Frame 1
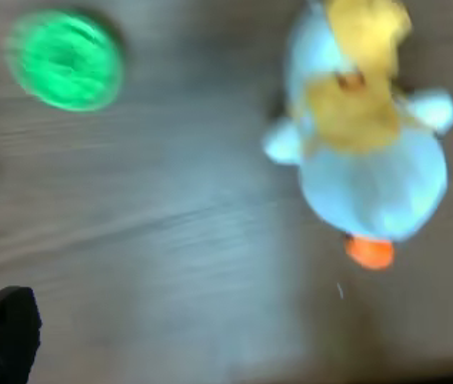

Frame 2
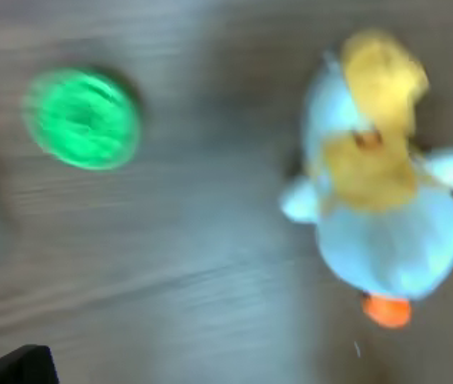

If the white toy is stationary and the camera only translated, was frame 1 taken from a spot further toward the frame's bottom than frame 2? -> Yes
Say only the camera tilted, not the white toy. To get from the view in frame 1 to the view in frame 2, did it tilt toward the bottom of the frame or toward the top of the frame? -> Toward the top of the frame
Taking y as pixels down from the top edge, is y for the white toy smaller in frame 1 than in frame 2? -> Yes
